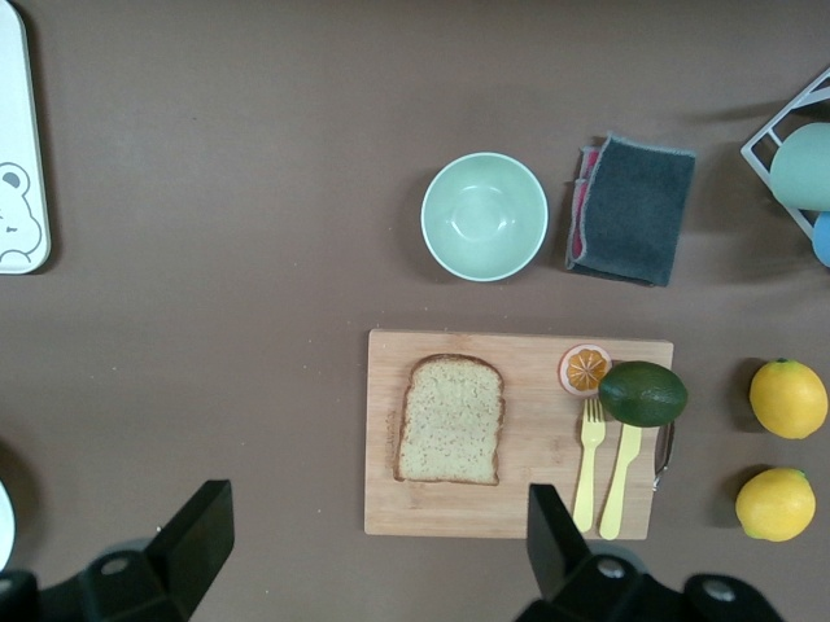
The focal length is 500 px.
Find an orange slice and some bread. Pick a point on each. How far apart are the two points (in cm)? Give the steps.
Orange slice: pixel (586, 363), depth ≈ 53.4 cm
Bread: pixel (454, 402), depth ≈ 53.3 cm
Difference across the image ≈ 14.7 cm
Depth difference = 53.4 − 53.3 = 0.1 cm
Total distance = √(difference across the image² + depth difference²) = √(14.7² + 0.1²) = 14.7 cm
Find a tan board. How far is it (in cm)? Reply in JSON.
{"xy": [540, 450], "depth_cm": 55.6}
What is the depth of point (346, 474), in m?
0.571
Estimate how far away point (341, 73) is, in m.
0.495
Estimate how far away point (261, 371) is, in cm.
54.7
